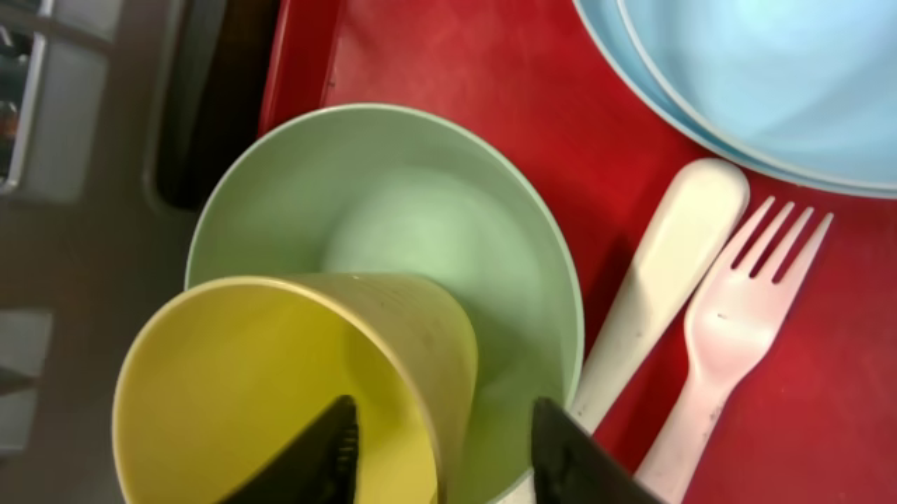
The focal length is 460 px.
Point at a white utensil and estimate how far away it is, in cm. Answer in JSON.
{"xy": [739, 307], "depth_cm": 13.6}
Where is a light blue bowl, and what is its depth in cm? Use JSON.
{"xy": [618, 48], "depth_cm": 13.6}
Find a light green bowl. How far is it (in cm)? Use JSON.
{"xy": [372, 189], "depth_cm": 15.9}
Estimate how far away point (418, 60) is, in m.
0.163
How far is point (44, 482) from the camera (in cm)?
17.2
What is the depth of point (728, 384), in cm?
13.7
